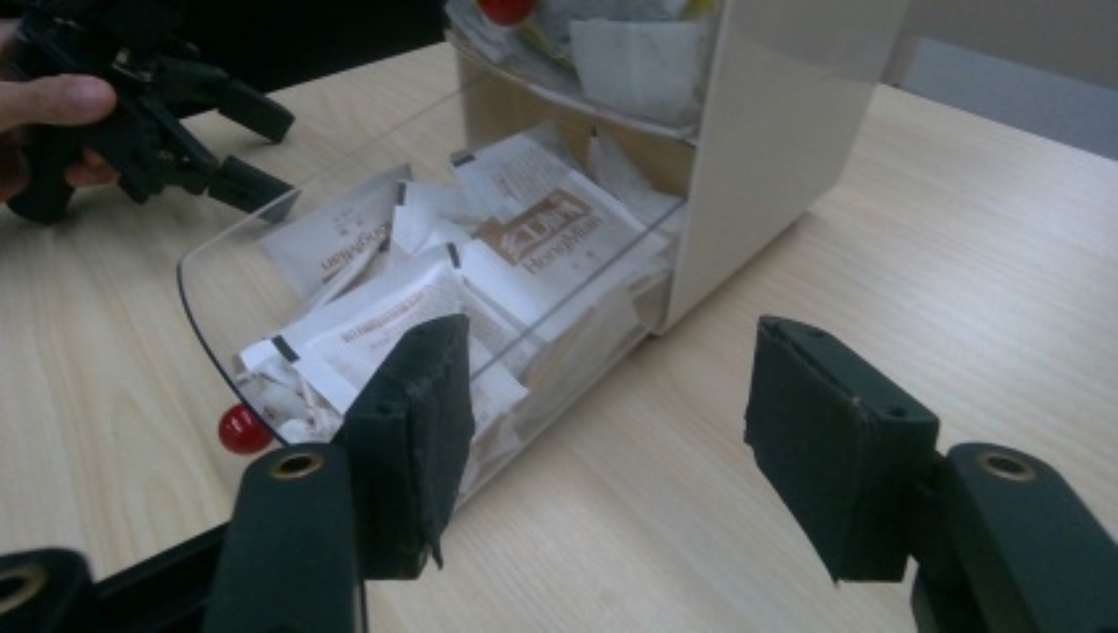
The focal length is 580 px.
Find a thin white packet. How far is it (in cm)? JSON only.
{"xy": [320, 243], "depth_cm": 23.3}
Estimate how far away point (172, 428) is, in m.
0.22
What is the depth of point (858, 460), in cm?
7.1
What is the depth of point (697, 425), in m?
0.23
